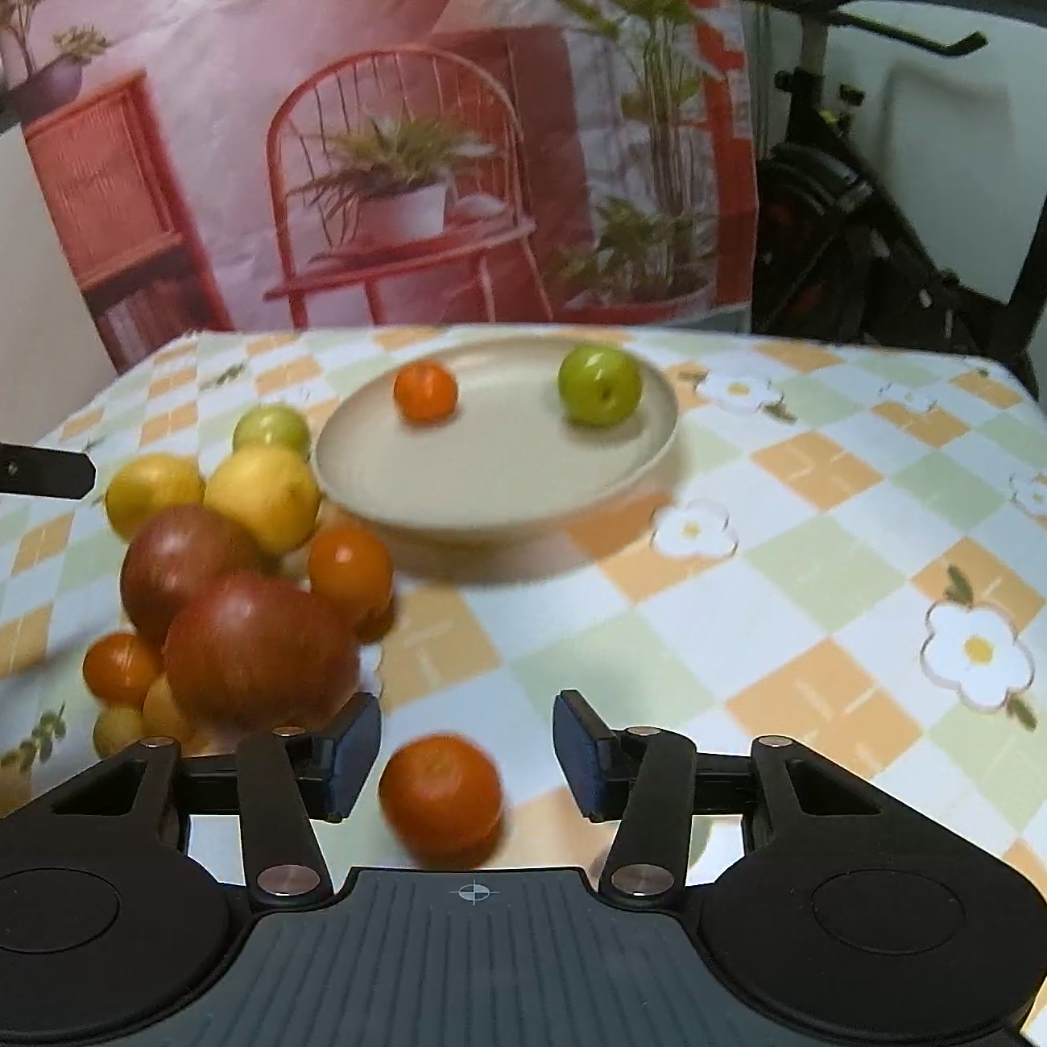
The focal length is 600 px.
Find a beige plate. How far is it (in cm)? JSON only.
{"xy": [505, 470], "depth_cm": 31.0}
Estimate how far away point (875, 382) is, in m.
0.330
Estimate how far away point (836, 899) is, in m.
0.048
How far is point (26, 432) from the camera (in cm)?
108.3
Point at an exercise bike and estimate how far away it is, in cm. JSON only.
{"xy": [846, 266], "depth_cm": 91.8}
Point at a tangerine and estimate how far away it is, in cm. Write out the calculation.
Pixel: (424, 391)
Opposite edges: (393, 392), (457, 392)
Apparent size = 457 - 393 = 64 px
True size: about 3.8 cm
Depth = focal length * true size / apparent size = 600 * 3.8 / 64 = 35.6 cm
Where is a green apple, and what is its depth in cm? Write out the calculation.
Pixel: (599, 379)
Opposite edges: (557, 383), (642, 388)
Apparent size = sqrt((642 - 557)^2 + (388 - 383)^2) = 85 px
True size: about 4.5 cm
Depth = focal length * true size / apparent size = 600 * 4.5 / 85 = 31.8 cm
